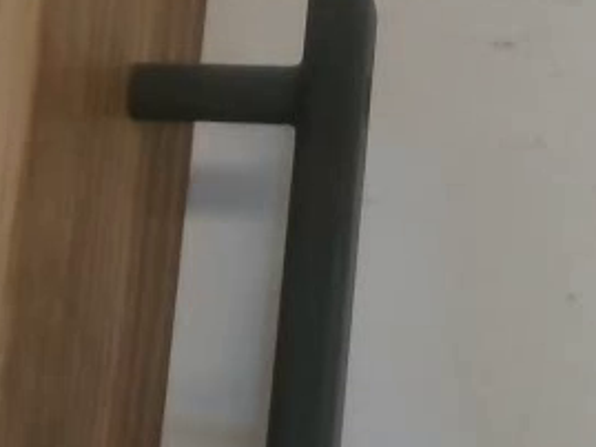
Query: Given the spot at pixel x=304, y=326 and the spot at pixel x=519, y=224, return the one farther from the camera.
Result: The spot at pixel x=519, y=224 lies farther out.
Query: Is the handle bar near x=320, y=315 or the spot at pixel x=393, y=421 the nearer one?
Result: The handle bar near x=320, y=315, it seems.
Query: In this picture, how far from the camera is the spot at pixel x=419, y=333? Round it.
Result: Looks like 14 inches.
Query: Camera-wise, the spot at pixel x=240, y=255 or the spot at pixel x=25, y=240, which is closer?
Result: The spot at pixel x=25, y=240 is closer to the camera.
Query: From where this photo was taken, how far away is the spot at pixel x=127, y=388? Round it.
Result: The depth is 13 inches.
